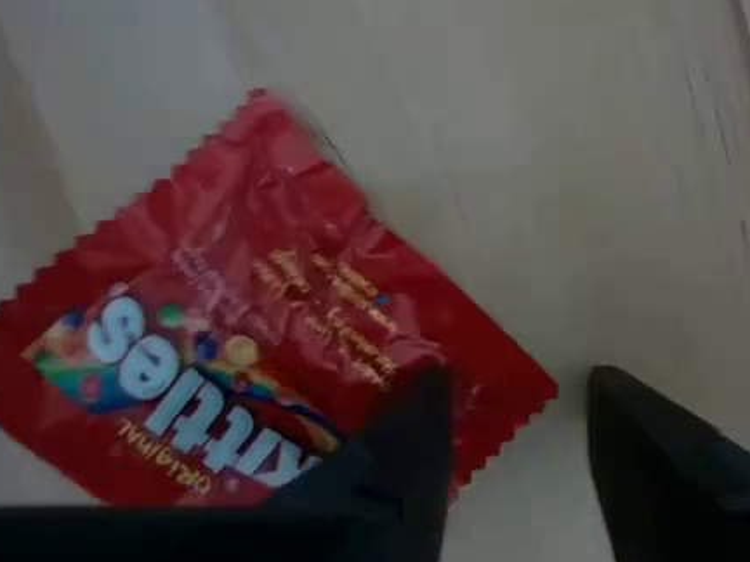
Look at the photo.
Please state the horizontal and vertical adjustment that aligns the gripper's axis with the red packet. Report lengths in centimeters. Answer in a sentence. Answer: Aligning the claw with the red packet in the gripper's own frame takes 5.1 cm left and 1.4 cm up.
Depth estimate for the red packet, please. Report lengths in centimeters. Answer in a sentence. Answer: From where the picture was taken, the red packet is about 9.5 cm away.
